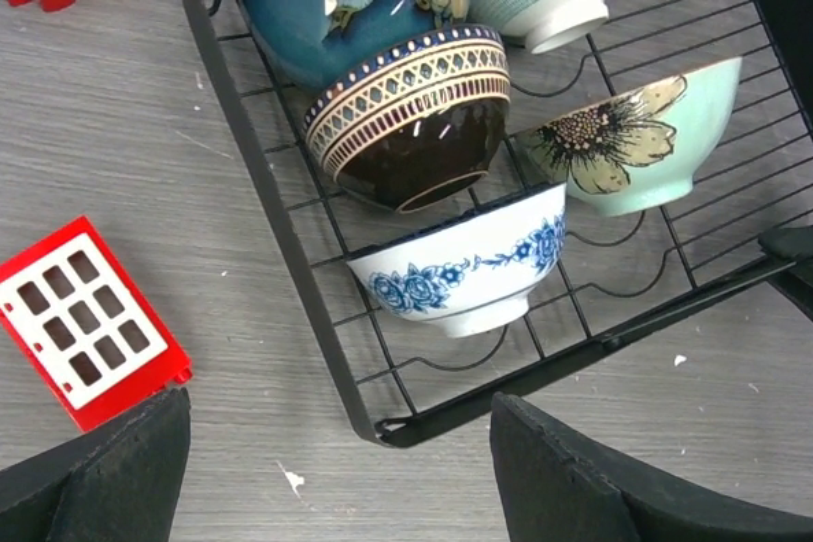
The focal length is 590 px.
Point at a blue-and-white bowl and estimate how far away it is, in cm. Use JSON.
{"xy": [451, 277], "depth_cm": 27.4}
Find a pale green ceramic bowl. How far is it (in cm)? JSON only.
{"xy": [628, 147], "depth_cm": 30.6}
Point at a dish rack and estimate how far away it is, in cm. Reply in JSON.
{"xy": [810, 168], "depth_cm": 45.3}
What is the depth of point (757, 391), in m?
0.423
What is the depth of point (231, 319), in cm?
34.7
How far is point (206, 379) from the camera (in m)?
0.341
